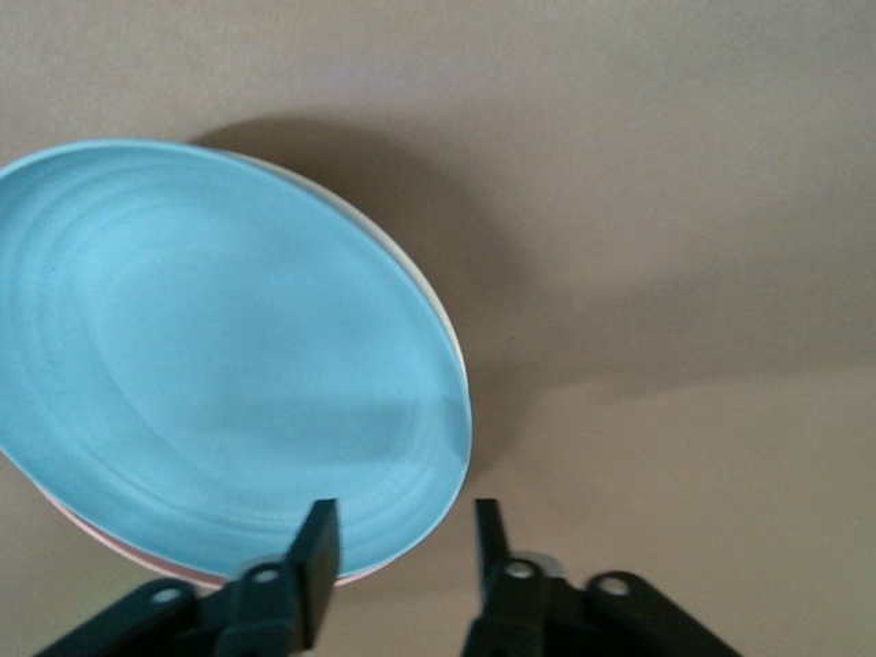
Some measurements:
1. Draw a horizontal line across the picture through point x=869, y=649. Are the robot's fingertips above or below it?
above
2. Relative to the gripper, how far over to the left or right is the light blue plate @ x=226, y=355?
7.7 centimetres left
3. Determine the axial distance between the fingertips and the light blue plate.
6.0 centimetres
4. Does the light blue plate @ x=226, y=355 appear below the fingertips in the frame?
no
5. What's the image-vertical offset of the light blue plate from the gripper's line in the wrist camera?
4.3 centimetres up
